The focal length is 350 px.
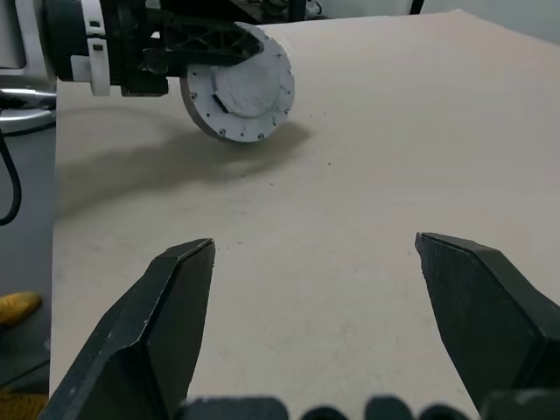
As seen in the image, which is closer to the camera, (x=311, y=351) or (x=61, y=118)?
(x=311, y=351)

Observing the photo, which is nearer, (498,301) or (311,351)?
(498,301)

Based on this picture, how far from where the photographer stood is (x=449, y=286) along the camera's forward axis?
0.280 ft

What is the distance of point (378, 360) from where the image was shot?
166mm

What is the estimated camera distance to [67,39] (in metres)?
0.19

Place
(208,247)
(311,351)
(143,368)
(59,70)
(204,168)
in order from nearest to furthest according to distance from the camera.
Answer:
1. (143,368)
2. (208,247)
3. (311,351)
4. (59,70)
5. (204,168)

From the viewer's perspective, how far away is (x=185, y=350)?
0.08m

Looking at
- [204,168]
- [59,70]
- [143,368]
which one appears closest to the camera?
[143,368]

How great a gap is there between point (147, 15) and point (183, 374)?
0.20 m

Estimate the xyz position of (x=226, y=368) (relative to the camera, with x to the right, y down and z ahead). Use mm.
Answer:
(-22, 70, 155)

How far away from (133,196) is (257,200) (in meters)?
0.09

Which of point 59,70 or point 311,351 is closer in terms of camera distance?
point 311,351

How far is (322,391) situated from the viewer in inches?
5.99

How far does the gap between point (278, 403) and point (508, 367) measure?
4.5 cm

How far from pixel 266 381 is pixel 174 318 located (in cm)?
9.9

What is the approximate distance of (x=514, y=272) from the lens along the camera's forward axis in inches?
2.77

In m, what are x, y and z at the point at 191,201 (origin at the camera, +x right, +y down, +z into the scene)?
(-0.059, -0.007, 0.243)

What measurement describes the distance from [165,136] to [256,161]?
0.280 ft

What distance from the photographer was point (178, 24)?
20.4 centimetres

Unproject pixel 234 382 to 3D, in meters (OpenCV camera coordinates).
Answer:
(-0.018, 0.075, 0.151)

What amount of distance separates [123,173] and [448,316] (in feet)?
0.79

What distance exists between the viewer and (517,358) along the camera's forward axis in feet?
0.20

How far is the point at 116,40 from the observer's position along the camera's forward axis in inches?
7.86
